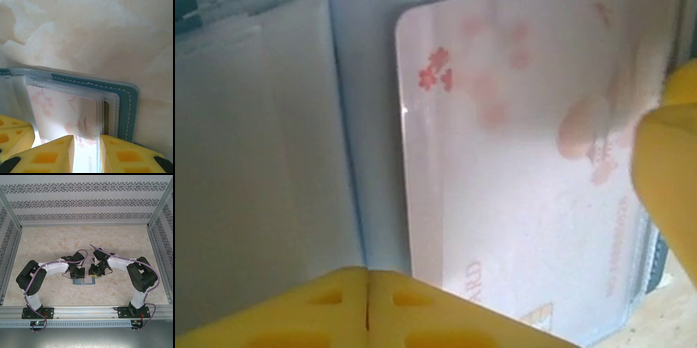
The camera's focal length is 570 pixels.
Relative to my gripper, is the pale card seen at 532,130 on the left or the right?
=> right
Depth to the pale card seen at 532,130, please. Round it. Don't use digits.
=> nine centimetres
